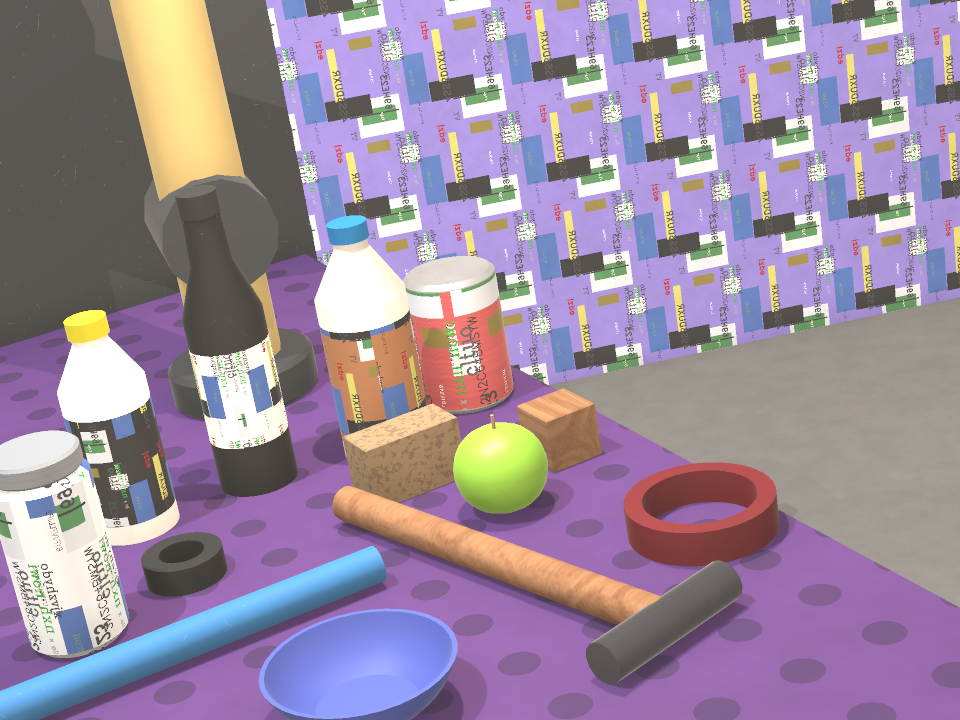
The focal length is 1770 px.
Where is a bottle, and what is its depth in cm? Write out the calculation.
Location: (116, 432)
Endpoints: (83, 312), (140, 542)
Apparent span = √((140 - 83)² + (542 - 312)²) = 237 px
True span ≈ 17.2 cm
Distance = focal length × true span / apparent span = 1770 × 17.2 / 237 = 128.5 cm
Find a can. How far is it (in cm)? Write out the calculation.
Location: (459, 333)
Endpoints: (446, 258), (474, 411)
Apparent span = √((474 - 446)² + (411 - 258)²) = 156 px
True span ≈ 12.5 cm
Distance = focal length × true span / apparent span = 1770 × 12.5 / 156 = 141.8 cm
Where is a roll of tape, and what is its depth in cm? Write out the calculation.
Location: (184, 564)
Endpoints: (144, 574), (224, 554)
Apparent span = √((224 - 144)² + (574 - 554)²) = 82 px
True span ≈ 5.5 cm
Distance = focal length × true span / apparent span = 1770 × 5.5 / 82 = 118.7 cm
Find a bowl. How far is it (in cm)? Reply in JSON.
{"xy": [360, 667], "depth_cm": 106.0}
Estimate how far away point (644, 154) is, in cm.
374.1
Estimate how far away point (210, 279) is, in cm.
127.4
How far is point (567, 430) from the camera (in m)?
1.28
